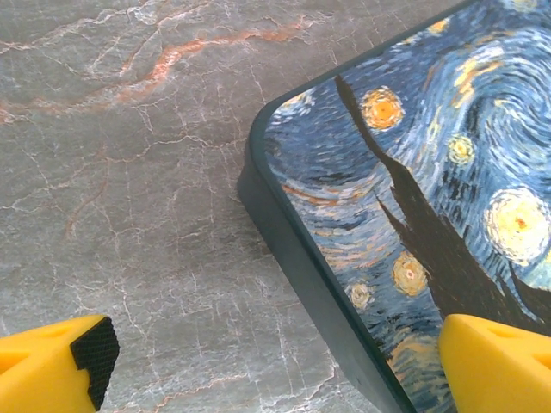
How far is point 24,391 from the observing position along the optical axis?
6.3 centimetres

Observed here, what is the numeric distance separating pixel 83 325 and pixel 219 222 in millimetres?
82

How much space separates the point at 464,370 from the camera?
0.270ft

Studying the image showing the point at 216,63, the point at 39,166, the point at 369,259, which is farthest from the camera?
the point at 216,63

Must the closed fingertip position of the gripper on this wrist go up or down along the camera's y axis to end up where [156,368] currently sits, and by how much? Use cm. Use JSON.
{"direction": "down", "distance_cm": 3.6}

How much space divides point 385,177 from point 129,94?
0.406 ft

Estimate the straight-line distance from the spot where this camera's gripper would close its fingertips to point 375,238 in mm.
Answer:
39

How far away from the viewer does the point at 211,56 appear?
0.549ft

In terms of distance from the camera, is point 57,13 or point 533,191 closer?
point 533,191

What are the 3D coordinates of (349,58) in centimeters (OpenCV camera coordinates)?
(4.3, -8.1, 18.2)

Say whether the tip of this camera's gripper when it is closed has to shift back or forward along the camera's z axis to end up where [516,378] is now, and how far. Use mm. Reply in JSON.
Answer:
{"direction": "back", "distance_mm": 28}

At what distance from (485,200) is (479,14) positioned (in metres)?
0.061

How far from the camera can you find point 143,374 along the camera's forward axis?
0.145 meters

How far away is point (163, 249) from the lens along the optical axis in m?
0.153

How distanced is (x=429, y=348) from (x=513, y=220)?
0.158 ft

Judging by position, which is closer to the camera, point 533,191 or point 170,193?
point 533,191

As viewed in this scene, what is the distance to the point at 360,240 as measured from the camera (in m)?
0.097

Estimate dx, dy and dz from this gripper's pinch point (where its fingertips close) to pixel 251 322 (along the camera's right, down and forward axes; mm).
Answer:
(-10, 18, 63)

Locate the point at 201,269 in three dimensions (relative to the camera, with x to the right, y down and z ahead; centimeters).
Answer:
(-3.2, 2.9, 15.5)

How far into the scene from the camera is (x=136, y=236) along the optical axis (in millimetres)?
151

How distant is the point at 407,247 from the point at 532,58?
77mm

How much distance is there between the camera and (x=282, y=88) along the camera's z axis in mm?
173

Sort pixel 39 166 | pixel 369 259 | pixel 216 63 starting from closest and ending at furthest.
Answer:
pixel 369 259 → pixel 39 166 → pixel 216 63

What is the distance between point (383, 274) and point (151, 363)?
10.9 centimetres

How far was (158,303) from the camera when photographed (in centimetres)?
15.0

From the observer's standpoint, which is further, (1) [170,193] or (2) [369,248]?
(1) [170,193]

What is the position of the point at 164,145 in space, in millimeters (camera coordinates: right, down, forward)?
(-50, -29, 158)
